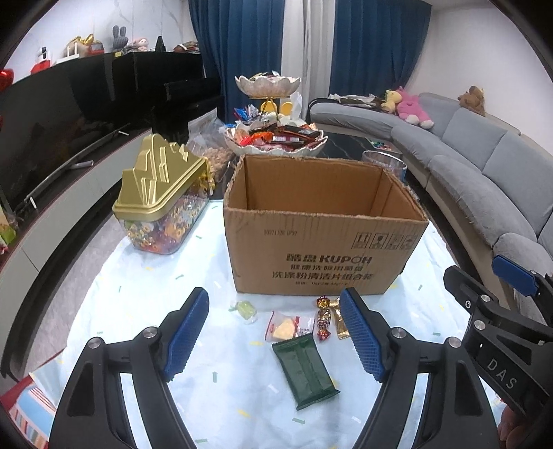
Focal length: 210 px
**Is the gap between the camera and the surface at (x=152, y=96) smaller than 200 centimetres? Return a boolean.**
True

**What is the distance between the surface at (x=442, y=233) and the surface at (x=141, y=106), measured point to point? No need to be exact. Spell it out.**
Two hundred thirty-six centimetres.

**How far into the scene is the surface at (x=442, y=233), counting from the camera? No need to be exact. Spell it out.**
One hundred two centimetres.

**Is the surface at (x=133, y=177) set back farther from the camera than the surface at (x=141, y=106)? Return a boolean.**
False

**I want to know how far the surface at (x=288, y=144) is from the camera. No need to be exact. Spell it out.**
Forty-nine centimetres.

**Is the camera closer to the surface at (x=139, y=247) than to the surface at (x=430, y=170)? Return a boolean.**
True

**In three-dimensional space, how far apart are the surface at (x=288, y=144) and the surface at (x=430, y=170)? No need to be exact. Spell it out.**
One hundred six centimetres.

